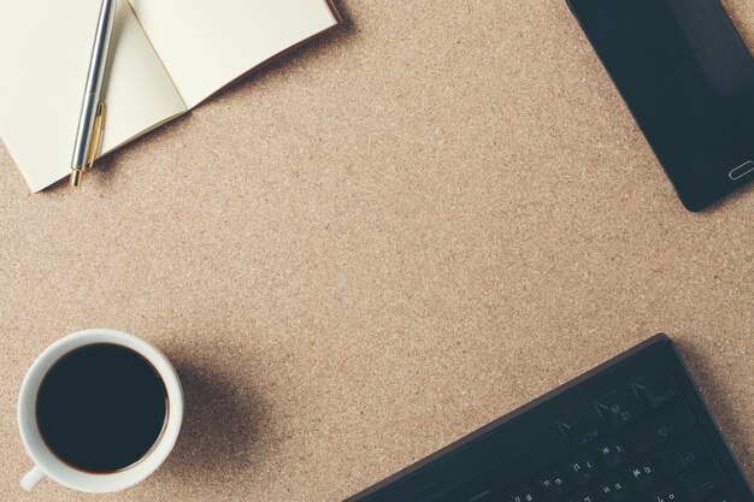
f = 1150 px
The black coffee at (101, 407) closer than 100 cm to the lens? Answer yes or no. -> yes
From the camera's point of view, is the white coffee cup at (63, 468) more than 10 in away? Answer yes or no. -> yes
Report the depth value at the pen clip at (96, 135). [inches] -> 25 in
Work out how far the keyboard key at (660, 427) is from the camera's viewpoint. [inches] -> 25 in
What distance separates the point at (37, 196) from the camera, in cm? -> 65 cm
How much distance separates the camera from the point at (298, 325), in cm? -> 66 cm
